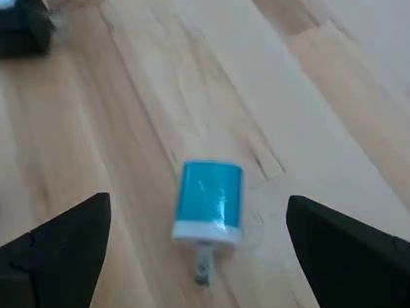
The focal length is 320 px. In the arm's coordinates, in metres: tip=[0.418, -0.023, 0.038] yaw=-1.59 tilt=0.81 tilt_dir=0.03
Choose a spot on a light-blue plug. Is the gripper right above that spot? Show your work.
Light-blue plug: pixel (211, 193)
Going straight down, the gripper lands at: (199, 224)
Gap right in the picture ≈ 0.006 m
Gap up in the picture ≈ 0.012 m
Picture right, in the arm's axes = (cos(yaw), sin(yaw)) = (cos(-1.59), sin(-1.59)) = (-0.019, -1.000)
Picture up, in the arm's axes = (-sin(yaw), cos(yaw)) = (1.000, -0.019)
Move = gap right * picture right + gap up * picture up = 0.006 * (-0.019, -1.000) + 0.012 * (1.000, -0.019) = (0.012, -0.006) m
New position = tip + move = (0.418, -0.023) + (0.012, -0.006) = (0.430, -0.029) m
Length of the move = sqrt(0.012^2 + (-0.006)^2) = 0.013 m
Lined up (within 0.02 m)? 0.013 < 0.02, so yes
